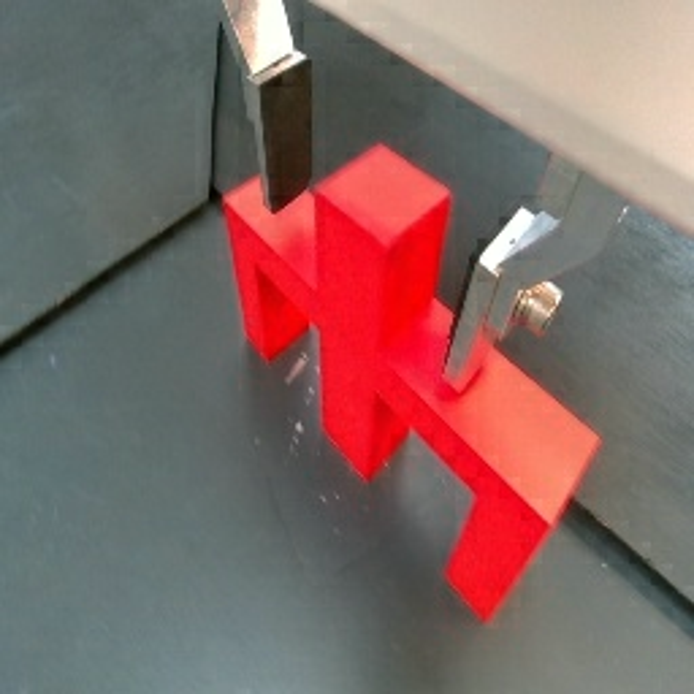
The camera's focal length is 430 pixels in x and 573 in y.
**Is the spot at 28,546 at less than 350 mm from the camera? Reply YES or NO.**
YES.

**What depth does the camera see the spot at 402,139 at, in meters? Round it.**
About 0.23 m.

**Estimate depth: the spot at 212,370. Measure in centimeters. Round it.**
About 22 cm.

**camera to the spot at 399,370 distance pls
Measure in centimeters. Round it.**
About 14 cm.

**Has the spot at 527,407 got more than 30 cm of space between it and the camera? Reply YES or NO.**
NO.

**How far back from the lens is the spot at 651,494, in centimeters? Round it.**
About 17 cm.

